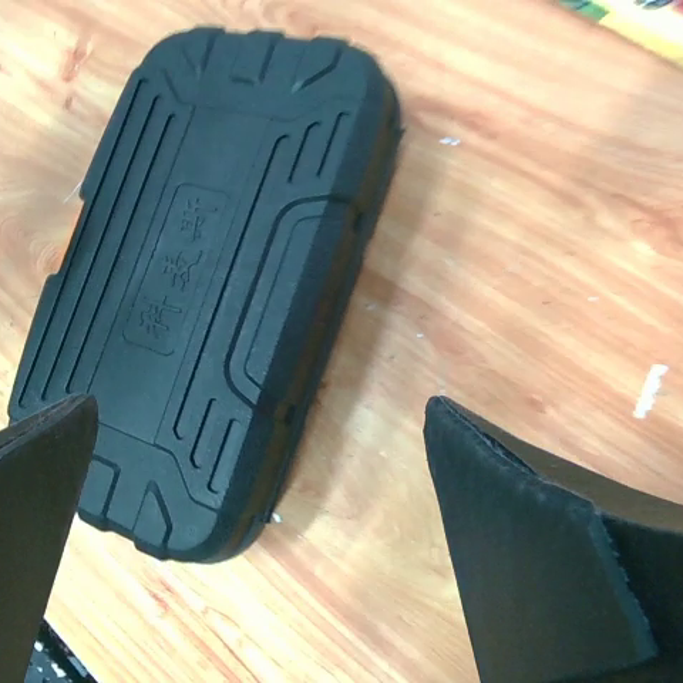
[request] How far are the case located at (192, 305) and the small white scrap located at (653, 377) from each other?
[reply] 21.0 cm
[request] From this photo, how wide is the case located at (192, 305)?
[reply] 13.8 cm
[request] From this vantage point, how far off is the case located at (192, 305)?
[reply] 24.8 cm
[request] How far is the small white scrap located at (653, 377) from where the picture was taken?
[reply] 24.7 cm
